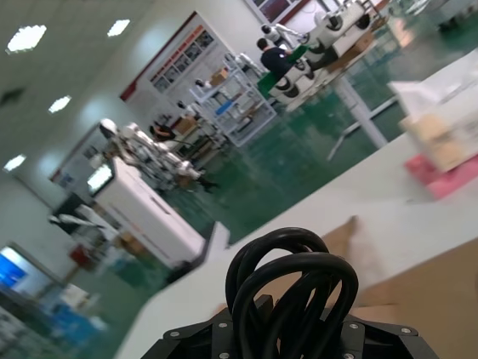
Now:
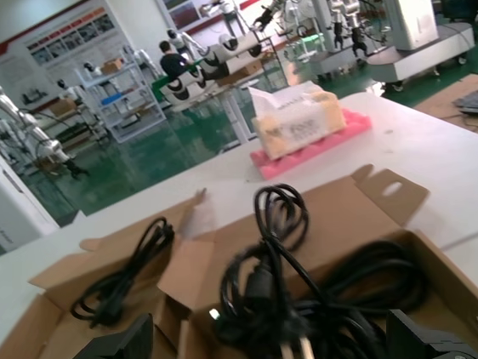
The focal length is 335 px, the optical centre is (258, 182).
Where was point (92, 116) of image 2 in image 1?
[210, 127]
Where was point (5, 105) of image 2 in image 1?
[142, 140]
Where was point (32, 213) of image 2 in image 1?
[180, 231]
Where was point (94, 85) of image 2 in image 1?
[207, 98]
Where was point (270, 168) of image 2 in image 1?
[441, 183]
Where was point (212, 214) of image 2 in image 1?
[373, 253]
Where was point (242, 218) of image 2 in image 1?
[422, 263]
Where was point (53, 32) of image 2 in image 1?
[166, 61]
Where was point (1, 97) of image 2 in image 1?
[138, 133]
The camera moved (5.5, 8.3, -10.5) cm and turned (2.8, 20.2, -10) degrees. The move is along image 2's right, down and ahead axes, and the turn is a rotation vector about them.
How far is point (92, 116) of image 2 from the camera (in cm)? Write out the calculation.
Match in image 1: (210, 127)
Lens distortion: small
Corrected for the turn = (210, 127) rotated by (-2.8, -20.2, 10) degrees = (90, 119)
Shift in y = 119 − 116 = 3 px, too small to triangulate
Depth by eye ≈ 620.8 cm
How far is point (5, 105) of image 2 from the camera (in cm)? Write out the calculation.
Match in image 1: (142, 140)
Lens distortion: small
Corrected for the turn = (142, 140) rotated by (-2.8, -20.2, 10) degrees = (-3, 114)
Shift in y = 114 − 105 = 9 px, too small to triangulate
Depth by eye ≈ 236.6 cm
